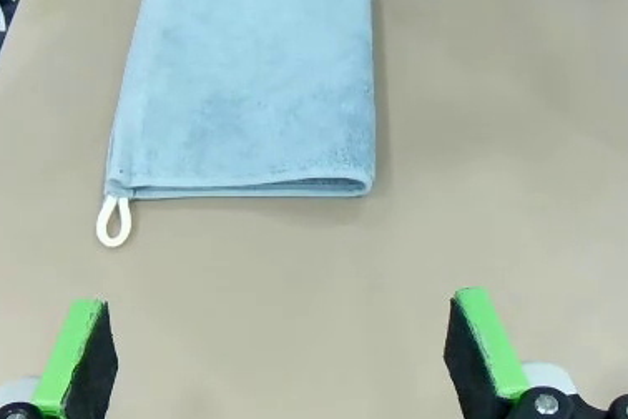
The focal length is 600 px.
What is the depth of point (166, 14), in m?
0.450
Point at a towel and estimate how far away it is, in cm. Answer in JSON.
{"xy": [246, 92], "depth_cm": 41.0}
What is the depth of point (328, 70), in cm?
41.9
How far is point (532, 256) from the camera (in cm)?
34.4
